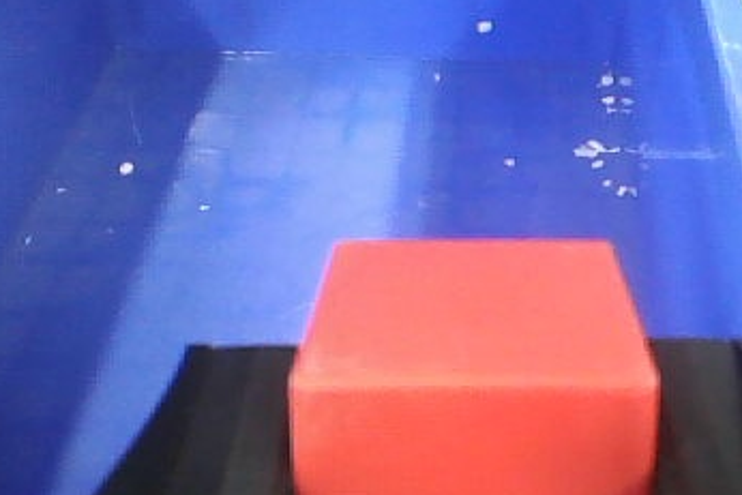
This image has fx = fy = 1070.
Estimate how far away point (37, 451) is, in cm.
43.7
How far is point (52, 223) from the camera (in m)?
0.536
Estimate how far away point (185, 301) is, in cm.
49.9
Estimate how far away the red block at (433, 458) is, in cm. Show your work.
True size ≈ 3.3 cm
Endpoints: (294, 458), (653, 458)
Size in the image = 653 − 294 = 359 px
Distance = focal length × true size / size in the image = 1070 × 3.3 / 359 = 9.8 cm
